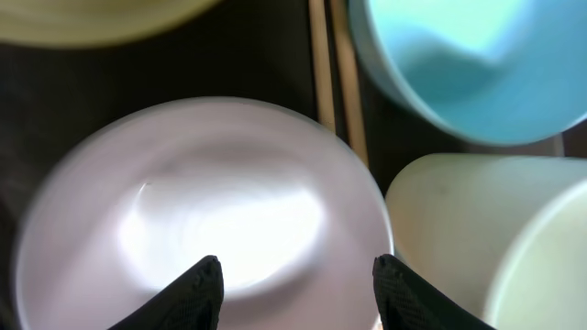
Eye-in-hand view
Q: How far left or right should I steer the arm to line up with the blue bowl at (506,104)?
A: Right: 96 millimeters
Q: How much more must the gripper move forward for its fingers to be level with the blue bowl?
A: 62 millimeters
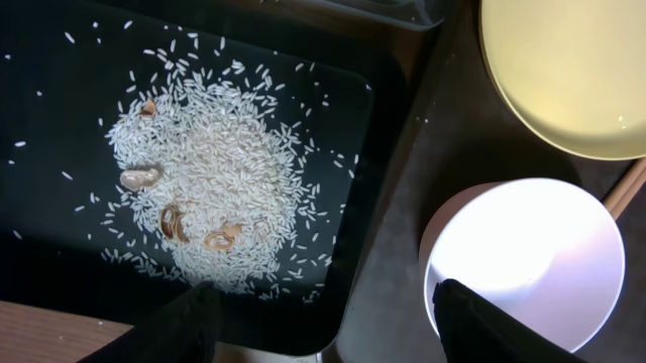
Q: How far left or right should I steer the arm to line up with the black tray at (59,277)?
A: Left: 171 millimeters
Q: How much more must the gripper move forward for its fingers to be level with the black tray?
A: 89 millimeters
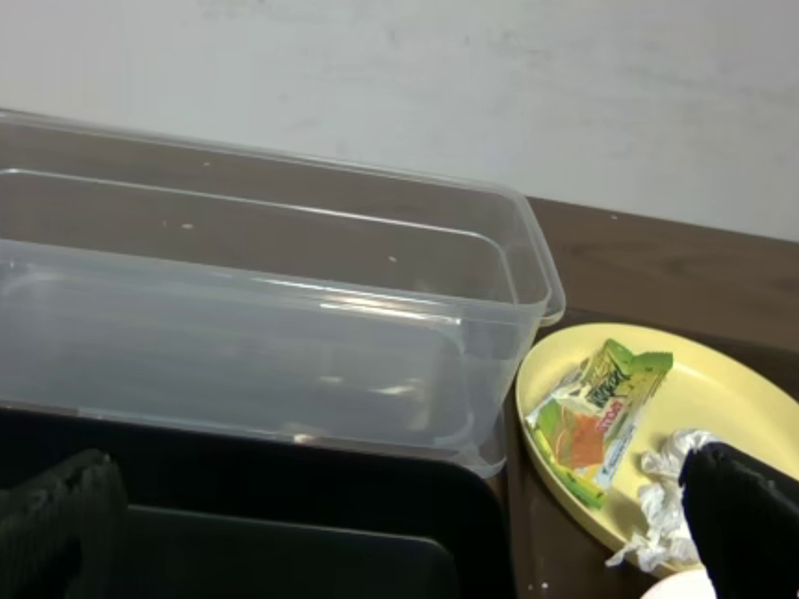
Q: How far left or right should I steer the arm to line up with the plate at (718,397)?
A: Right: 198 millimeters
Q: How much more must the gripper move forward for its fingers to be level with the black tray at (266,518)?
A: 117 millimeters
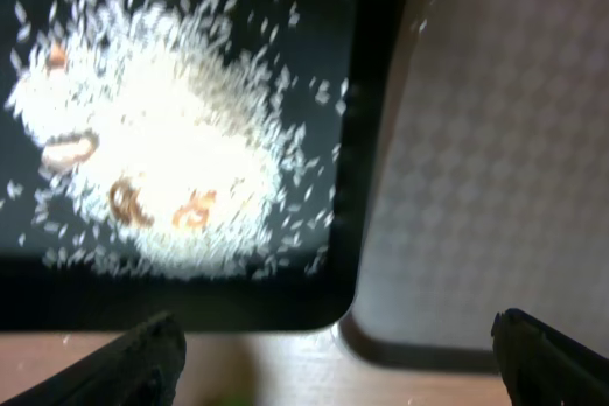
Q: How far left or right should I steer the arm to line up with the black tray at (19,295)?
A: Left: 162 millimeters
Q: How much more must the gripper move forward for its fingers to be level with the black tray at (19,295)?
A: 78 millimeters
